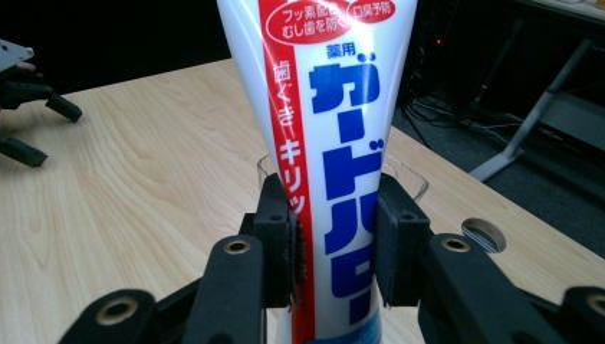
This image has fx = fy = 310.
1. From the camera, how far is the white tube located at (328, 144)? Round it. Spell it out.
Eight centimetres.
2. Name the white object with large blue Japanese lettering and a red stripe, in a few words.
A tube of toothpaste
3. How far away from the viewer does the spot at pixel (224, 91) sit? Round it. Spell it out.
Fifty-four centimetres.
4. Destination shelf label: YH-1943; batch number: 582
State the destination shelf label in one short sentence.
The destination shelf label is YH-1943.
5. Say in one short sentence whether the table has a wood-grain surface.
Yes, the table has a wood-grain surface.
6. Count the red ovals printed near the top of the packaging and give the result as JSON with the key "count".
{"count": 2}
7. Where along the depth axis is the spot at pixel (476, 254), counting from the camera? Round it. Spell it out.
Six centimetres.
